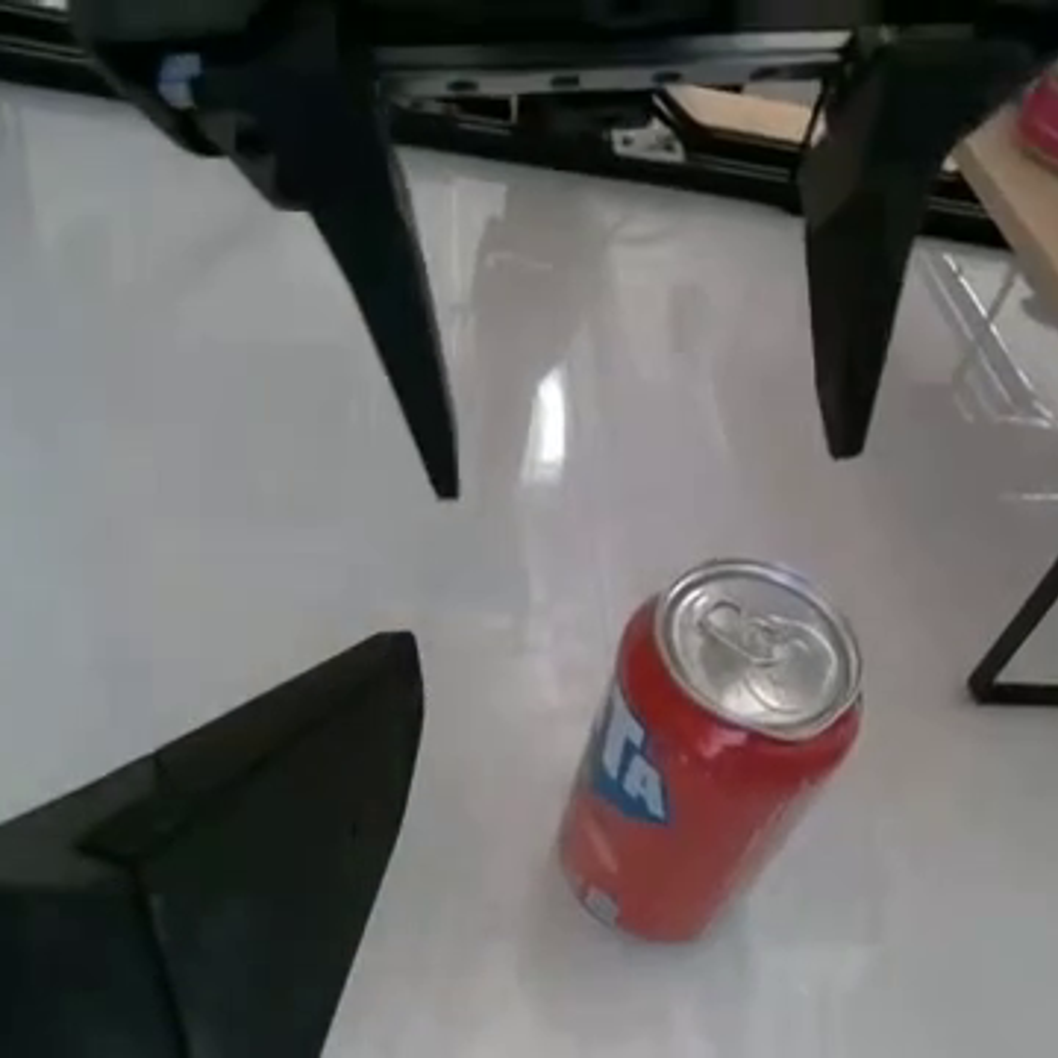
> Does the silver lid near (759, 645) fall inside the left half of the frame?
no
> In a left-to-right scan of the image, is the silver lid met after or before the midpoint?
after
